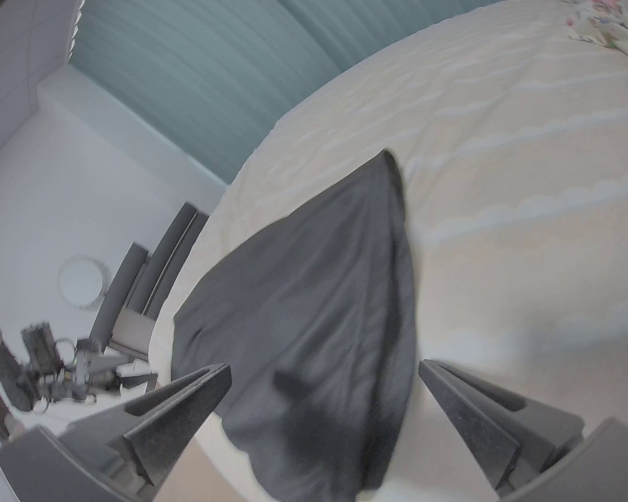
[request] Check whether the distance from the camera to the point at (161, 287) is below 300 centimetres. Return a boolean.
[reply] True
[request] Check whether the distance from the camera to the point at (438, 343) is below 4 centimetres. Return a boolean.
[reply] False
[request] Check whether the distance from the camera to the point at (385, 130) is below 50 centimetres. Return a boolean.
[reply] True
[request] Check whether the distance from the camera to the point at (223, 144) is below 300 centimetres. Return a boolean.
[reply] True
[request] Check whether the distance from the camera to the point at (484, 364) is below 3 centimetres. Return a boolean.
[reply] False
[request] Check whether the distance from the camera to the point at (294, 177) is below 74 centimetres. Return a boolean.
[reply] True
